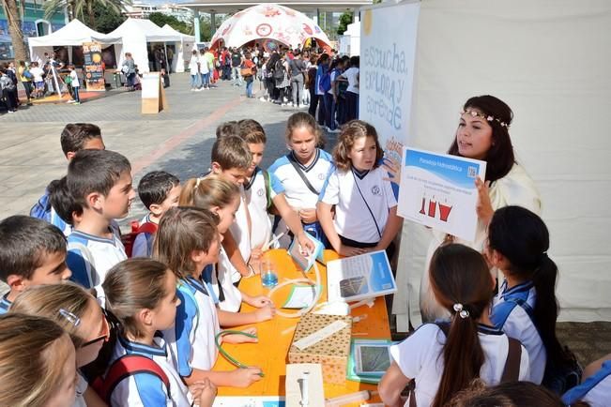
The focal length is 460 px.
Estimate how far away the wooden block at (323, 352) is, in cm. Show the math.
Edges: (335, 315), (325, 382)
Real size ≈ 25.9 cm
Size in the image = √((335 - 325)² + (382 - 315)²) = 68 px
Distance = focal length · real size / size in the image = 460 · 25.9 / 68 = 175.2 cm
